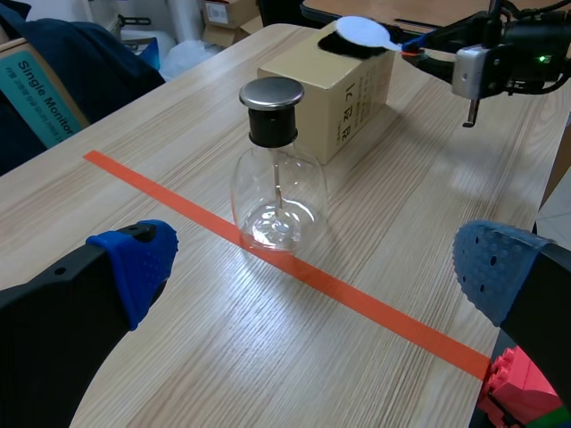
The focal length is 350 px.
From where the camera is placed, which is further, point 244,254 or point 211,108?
point 211,108

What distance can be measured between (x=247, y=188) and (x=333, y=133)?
15.3 cm

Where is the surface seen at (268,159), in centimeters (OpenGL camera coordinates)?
(-1.6, 5.2, -29.2)

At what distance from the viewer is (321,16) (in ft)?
2.652

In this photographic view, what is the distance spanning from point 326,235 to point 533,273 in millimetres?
285

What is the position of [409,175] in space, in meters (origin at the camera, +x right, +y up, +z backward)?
(0.144, 0.055, -0.418)

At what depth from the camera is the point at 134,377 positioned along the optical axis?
279 millimetres

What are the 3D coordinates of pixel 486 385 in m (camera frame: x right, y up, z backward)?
(0.146, -0.121, -0.256)

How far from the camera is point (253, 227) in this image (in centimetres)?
34.8

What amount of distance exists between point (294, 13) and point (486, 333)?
88.6 cm

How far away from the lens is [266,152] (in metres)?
0.287

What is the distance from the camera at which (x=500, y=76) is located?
1.047 ft

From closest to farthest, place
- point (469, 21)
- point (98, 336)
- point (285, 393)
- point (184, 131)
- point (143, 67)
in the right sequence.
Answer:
1. point (98, 336)
2. point (285, 393)
3. point (469, 21)
4. point (184, 131)
5. point (143, 67)

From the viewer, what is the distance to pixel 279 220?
374mm

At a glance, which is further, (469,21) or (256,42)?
(256,42)

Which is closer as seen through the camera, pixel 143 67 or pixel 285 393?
pixel 285 393

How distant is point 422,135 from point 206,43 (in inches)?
88.98

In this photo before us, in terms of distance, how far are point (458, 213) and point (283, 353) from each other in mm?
235

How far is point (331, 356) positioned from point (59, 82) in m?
0.562

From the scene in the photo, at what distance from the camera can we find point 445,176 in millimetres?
412

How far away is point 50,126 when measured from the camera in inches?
21.40

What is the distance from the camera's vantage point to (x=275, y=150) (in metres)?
0.284

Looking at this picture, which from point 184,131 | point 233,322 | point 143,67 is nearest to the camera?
point 233,322
